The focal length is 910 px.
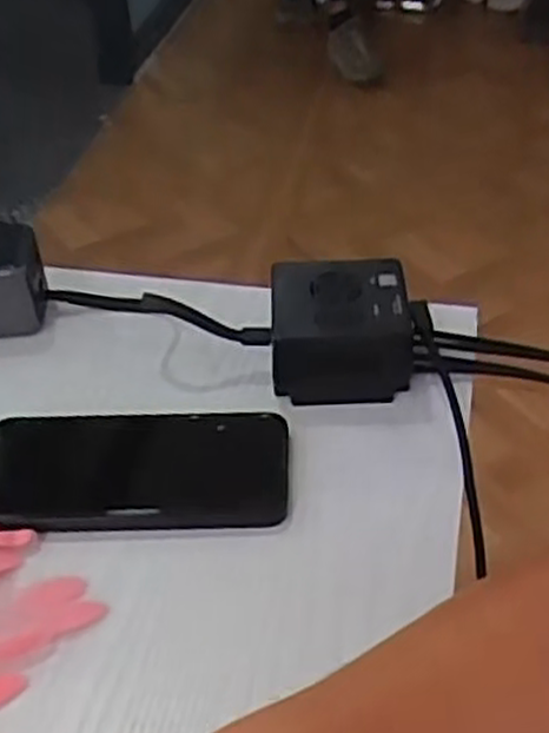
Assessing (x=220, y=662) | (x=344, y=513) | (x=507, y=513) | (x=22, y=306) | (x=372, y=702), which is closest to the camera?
(x=372, y=702)

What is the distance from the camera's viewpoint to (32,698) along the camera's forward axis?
383 millimetres

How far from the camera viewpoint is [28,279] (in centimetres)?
56.5

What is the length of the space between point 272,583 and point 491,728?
143 mm

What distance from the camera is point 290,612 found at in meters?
0.411

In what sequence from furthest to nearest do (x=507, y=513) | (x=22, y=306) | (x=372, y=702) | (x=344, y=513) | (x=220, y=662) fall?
(x=507, y=513) > (x=22, y=306) > (x=344, y=513) > (x=220, y=662) > (x=372, y=702)

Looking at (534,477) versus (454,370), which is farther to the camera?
(534,477)

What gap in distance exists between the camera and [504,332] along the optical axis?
204.3cm

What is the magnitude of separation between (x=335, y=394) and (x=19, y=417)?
0.575ft

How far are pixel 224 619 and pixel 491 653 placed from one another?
0.134 metres

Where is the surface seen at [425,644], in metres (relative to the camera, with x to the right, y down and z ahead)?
(0.057, 0.105, 0.334)

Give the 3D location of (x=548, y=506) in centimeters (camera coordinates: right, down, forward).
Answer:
(48.9, 24.9, 158.3)

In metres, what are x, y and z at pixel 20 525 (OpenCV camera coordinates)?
(-0.125, 0.078, 0.448)

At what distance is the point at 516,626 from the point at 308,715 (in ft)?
0.286

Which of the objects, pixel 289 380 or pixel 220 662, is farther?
pixel 289 380

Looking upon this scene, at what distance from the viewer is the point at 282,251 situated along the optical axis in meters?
2.223

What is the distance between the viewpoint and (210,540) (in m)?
0.445

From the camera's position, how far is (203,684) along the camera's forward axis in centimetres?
38.5

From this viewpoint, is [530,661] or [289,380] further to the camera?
[289,380]

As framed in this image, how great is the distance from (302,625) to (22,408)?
205 mm

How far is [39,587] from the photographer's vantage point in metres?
0.423

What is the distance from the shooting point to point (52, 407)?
0.509 meters

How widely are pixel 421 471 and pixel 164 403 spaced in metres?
0.147
